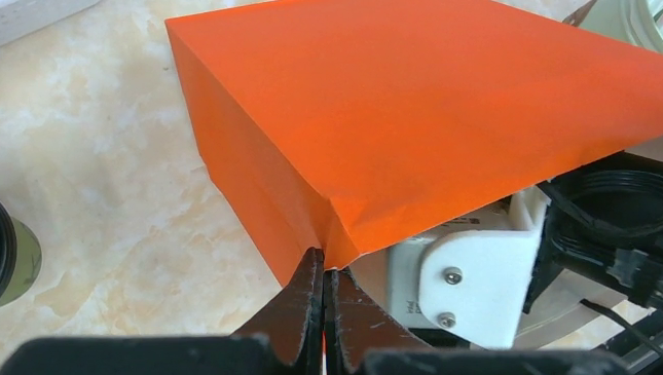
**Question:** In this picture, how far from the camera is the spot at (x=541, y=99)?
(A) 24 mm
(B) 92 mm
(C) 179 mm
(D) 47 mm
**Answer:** C

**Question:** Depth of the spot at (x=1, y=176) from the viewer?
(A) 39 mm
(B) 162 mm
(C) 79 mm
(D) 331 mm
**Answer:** D

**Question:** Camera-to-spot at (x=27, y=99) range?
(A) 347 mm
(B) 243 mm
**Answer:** A

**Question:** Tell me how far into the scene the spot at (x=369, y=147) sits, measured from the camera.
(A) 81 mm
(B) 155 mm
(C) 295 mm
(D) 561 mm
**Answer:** B

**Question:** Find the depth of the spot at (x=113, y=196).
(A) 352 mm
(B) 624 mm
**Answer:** A

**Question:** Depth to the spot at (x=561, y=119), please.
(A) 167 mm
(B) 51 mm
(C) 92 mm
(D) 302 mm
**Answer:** A

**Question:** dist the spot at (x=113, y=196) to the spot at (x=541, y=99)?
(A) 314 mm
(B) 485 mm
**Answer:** A

